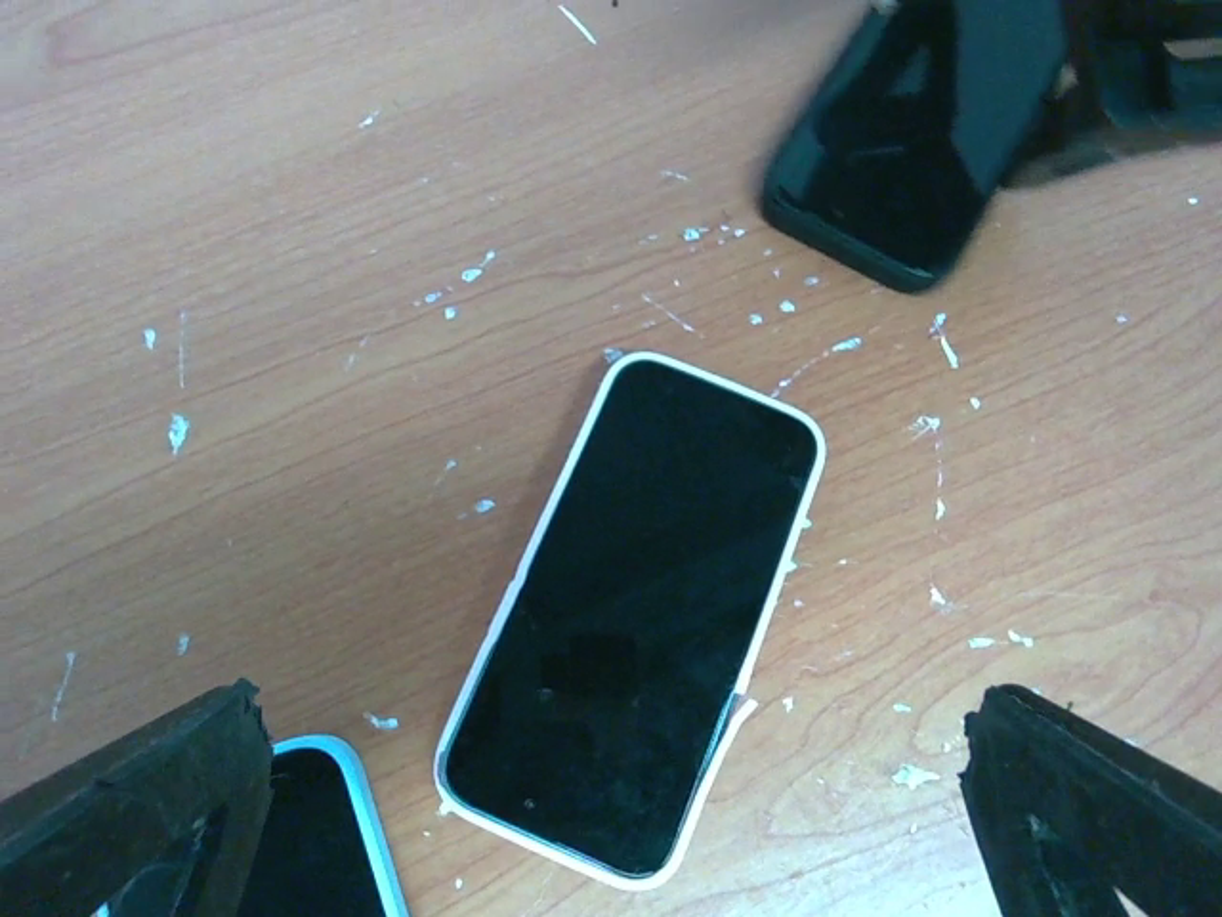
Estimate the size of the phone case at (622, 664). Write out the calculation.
True size ≈ 15.1 cm
Edge pixels: (538, 853), (747, 388)
Size in pixels = √((747 - 538)² + (853 - 388)²) = 510 px
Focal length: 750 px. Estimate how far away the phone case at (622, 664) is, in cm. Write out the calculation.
Distance from the camera = focal length · true size / size in pixels = 750 · 15.1 / 510 = 22.2 cm
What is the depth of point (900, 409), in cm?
25.2
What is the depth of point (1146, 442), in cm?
24.8
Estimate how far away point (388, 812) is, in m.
0.219
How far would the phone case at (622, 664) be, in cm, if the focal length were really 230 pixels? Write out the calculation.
Distance from the camera = focal length · true size / size in pixels = 230 · 15.1 / 510 = 6.8 cm
